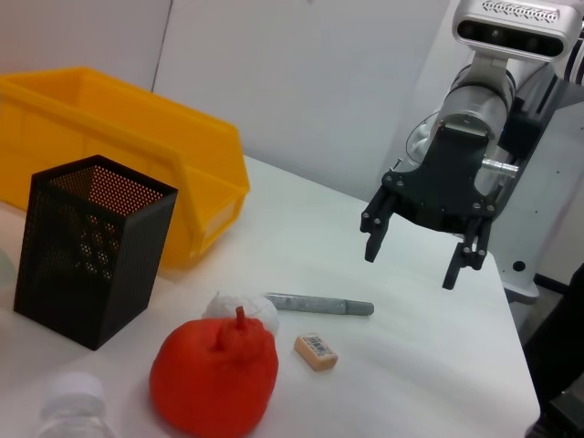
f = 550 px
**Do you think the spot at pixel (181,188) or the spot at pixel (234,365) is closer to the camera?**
The spot at pixel (234,365)

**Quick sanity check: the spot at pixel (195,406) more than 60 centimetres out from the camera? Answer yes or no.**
No

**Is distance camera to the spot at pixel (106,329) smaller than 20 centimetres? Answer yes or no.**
No

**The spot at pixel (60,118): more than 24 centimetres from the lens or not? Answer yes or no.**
Yes

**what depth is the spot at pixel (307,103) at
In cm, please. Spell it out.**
Ninety-one centimetres

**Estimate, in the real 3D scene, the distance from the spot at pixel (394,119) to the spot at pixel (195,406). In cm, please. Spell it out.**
Sixty-six centimetres

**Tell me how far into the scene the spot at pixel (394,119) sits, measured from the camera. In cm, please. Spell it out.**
Ninety centimetres

